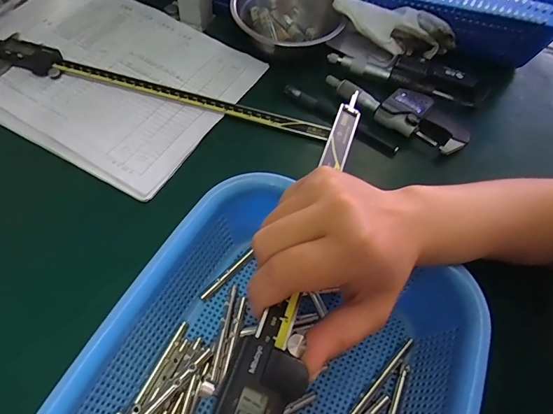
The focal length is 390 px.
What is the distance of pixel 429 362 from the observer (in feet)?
0.899

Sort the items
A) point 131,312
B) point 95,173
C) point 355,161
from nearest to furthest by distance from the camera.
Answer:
point 131,312 → point 95,173 → point 355,161

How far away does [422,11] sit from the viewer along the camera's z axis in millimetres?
428

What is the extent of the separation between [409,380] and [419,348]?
24 millimetres

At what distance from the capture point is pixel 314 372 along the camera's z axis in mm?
182

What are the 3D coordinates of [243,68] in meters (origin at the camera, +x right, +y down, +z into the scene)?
(-0.036, -0.154, 0.435)

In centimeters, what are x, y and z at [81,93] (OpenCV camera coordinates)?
(-20.1, -11.7, 40.5)

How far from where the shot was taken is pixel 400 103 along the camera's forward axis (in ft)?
1.316

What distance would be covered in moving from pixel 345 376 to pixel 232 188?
0.163 metres

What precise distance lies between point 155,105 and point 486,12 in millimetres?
357

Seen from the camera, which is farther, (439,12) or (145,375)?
(439,12)

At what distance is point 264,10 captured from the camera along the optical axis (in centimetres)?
43.7

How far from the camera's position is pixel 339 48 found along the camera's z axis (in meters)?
0.471

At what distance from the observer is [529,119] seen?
1.433 ft

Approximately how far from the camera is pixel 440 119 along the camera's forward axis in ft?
1.350

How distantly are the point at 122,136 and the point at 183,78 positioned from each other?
96 mm

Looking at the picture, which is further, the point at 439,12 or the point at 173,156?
the point at 439,12

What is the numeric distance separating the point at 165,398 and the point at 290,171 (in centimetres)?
26.0

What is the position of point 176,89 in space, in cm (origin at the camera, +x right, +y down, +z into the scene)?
(-10.6, -12.5, 41.5)

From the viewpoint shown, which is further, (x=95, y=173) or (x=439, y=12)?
(x=439, y=12)

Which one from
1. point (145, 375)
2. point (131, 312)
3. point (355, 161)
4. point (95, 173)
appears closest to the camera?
point (131, 312)

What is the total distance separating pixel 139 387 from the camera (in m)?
0.272

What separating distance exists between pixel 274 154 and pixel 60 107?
22.3 cm
